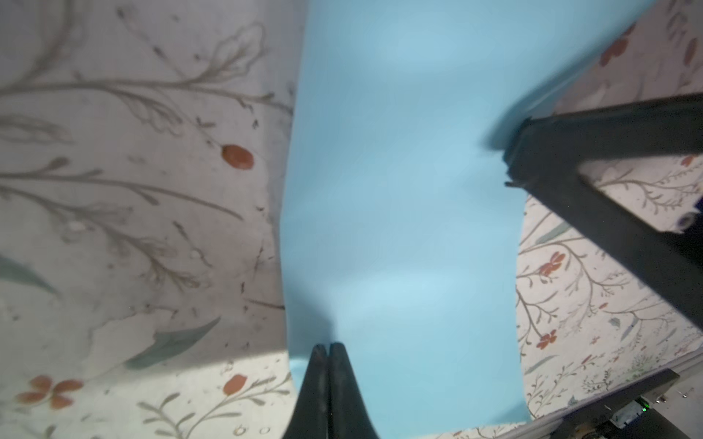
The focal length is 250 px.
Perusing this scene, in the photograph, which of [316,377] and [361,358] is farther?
[361,358]

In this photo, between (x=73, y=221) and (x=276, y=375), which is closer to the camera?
(x=73, y=221)

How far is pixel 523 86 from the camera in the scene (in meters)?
0.072

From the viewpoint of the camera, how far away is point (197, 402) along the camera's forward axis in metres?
0.096

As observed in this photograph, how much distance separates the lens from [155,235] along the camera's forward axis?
0.066 m

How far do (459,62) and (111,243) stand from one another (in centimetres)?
9.9

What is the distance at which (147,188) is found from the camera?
6.1 centimetres

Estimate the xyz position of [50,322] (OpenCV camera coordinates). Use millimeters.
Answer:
(-77, 27, 67)

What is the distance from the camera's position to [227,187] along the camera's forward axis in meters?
0.066

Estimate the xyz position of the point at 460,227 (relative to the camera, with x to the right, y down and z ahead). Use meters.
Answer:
(0.048, 0.003, 0.091)

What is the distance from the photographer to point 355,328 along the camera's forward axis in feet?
0.331

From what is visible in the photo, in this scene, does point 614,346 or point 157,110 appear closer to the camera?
point 157,110

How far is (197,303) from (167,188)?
0.119 ft

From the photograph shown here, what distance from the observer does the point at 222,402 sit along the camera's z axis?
100 millimetres

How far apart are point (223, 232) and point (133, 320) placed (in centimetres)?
3.8

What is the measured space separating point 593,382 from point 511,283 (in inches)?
9.59

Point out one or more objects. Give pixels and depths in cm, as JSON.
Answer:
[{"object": "paper", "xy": [399, 190], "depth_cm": 7.7}]

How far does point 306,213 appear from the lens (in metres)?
0.075
